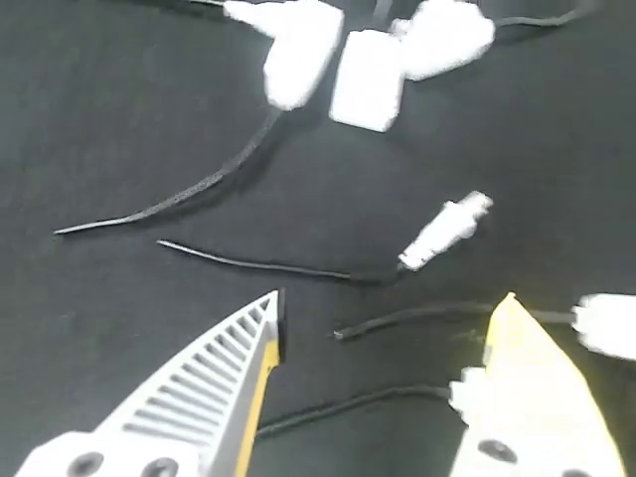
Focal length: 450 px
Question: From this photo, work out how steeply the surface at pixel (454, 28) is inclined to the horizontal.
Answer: 15 deg.

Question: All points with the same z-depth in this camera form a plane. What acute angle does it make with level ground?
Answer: 15 deg.

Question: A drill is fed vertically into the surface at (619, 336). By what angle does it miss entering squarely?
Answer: 14 deg.

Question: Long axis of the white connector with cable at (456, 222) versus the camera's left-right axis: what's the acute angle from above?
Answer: 43 deg.

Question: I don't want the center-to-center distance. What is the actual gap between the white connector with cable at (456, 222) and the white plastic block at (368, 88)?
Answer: 5.2 cm.

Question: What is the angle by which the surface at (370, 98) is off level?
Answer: 31 deg.

